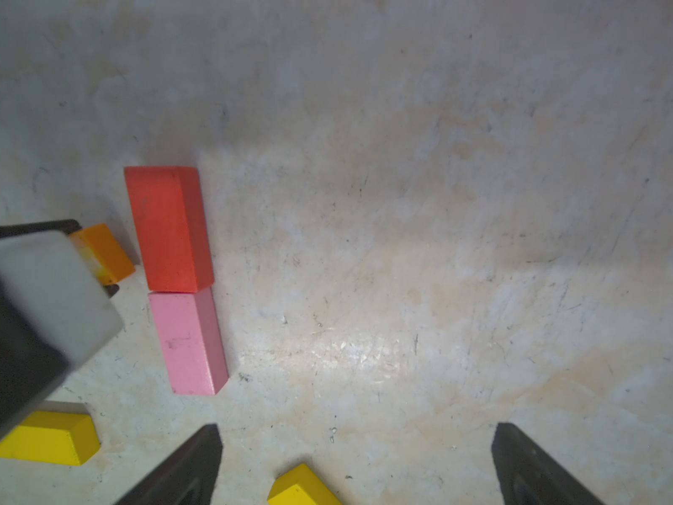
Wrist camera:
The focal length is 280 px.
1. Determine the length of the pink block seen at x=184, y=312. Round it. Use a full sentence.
The estimated length of the pink block seen at x=184, y=312 is 2in.
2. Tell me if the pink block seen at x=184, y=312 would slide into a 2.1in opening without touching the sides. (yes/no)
yes
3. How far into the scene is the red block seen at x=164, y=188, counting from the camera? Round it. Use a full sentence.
In this image, the depth of the red block seen at x=164, y=188 is roughly 5in.
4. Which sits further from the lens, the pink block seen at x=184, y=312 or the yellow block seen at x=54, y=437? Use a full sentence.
Comparing how far the yellow block seen at x=54, y=437 and the pink block seen at x=184, y=312 are from the camera, the farther is the yellow block.
